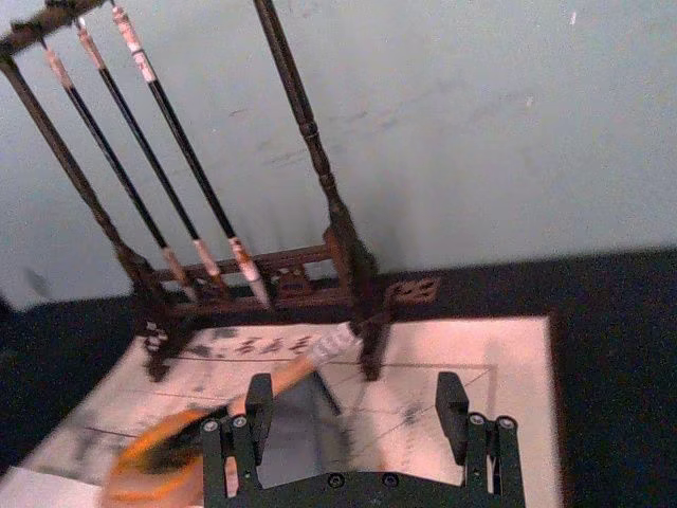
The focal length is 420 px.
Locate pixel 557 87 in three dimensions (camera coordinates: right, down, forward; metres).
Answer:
(0.177, -0.133, 0.329)

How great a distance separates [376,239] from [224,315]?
0.214 metres

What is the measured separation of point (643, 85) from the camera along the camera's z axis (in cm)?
30.9

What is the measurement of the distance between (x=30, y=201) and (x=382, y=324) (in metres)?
0.617

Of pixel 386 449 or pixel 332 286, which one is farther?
pixel 332 286

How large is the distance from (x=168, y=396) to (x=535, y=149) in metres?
0.427

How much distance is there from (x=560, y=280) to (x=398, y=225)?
0.165 meters

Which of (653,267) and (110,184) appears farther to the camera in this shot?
(110,184)

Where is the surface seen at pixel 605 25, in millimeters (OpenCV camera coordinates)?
(194, -165, 297)

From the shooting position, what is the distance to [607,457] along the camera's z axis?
0.790 feet

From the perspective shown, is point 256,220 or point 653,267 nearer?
point 653,267

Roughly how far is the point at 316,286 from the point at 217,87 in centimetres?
24.8

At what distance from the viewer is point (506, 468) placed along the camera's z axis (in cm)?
12.0

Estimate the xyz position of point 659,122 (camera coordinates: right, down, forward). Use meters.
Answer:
(0.250, -0.102, 0.319)

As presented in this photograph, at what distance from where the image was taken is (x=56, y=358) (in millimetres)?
601

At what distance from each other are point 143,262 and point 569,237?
0.427 metres

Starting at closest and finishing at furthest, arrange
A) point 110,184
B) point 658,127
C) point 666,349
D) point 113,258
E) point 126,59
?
point 666,349 → point 658,127 → point 126,59 → point 110,184 → point 113,258

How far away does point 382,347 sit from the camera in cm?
36.4

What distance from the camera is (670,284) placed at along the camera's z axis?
32.7cm

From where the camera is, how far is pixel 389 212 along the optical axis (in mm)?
445

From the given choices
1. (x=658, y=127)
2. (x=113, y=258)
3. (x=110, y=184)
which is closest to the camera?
(x=658, y=127)

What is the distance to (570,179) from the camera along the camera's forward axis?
1.195 feet

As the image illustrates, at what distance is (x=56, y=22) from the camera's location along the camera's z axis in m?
0.313
